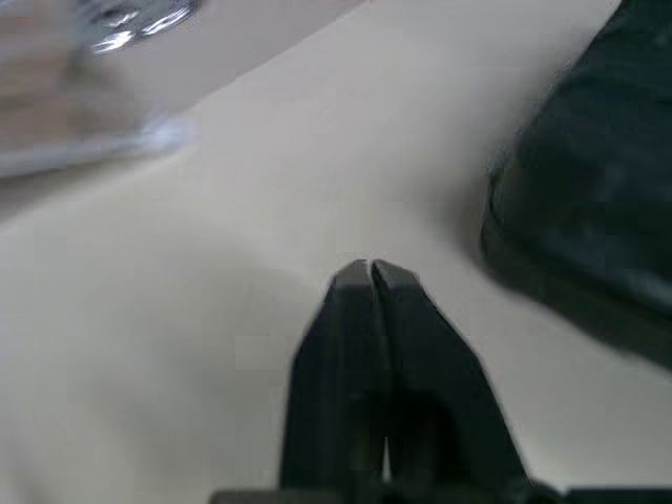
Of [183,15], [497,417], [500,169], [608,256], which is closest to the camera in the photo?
[497,417]

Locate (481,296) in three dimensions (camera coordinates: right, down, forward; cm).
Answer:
(5.7, 1.7, 16.3)

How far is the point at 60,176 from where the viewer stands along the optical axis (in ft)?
0.69

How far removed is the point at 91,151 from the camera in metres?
0.20

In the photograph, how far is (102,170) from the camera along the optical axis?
0.21 metres

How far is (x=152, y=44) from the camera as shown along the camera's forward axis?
29.8 cm

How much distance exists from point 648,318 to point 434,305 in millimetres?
108

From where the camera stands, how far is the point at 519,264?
0.16 meters

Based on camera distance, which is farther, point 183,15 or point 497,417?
point 183,15

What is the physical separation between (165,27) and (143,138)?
152mm

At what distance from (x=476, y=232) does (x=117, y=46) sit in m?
0.26

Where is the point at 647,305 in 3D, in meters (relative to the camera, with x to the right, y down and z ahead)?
(0.102, 0.017, 0.136)

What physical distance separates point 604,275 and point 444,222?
64mm

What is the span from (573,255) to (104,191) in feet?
0.69

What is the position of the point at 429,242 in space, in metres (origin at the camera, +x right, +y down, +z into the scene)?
(0.039, -0.005, 0.176)

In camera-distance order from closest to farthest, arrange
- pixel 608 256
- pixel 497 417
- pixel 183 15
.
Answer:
pixel 497 417 → pixel 608 256 → pixel 183 15

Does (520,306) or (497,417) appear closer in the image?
(497,417)

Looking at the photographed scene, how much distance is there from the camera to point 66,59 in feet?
0.81

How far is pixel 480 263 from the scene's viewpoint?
0.17 meters

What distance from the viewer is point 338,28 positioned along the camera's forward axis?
0.968ft

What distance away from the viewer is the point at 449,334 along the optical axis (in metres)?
0.07

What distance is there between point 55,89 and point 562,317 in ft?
0.91
